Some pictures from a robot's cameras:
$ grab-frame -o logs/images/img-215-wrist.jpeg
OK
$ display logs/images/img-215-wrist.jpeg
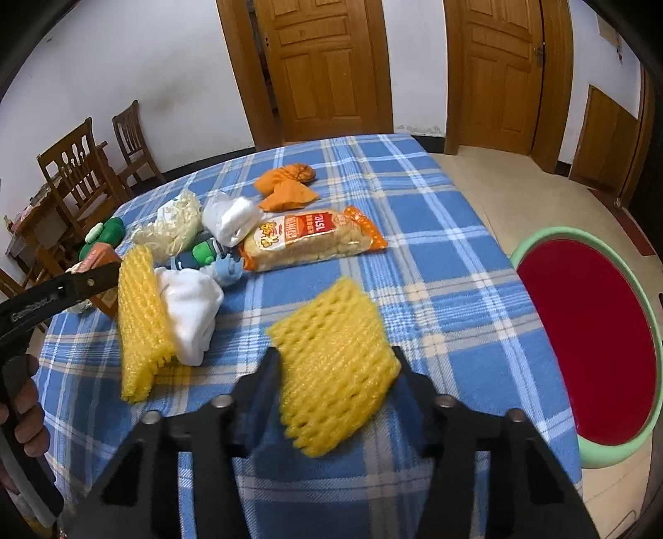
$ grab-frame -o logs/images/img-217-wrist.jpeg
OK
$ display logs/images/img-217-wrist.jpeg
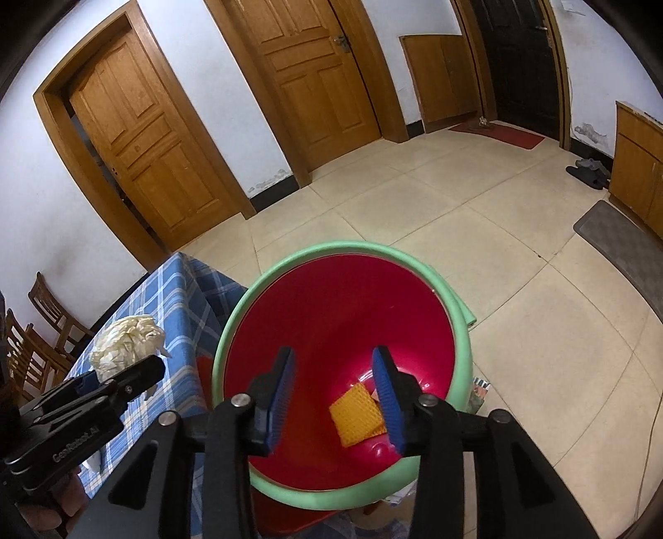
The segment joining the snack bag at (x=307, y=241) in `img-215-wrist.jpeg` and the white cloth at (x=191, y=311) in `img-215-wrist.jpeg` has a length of 9 cm.
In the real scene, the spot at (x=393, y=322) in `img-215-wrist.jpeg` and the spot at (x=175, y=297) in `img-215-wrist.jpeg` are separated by 12 cm, point to point.
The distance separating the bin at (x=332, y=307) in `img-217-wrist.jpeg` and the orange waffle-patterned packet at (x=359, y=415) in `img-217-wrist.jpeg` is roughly 17 cm.
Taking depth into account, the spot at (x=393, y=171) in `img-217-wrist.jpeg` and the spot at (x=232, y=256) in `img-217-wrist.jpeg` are 113 cm apart.
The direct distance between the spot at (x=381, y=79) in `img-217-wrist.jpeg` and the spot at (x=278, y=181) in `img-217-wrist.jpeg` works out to 112 cm.
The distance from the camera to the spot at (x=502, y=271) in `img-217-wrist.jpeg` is 75 cm.
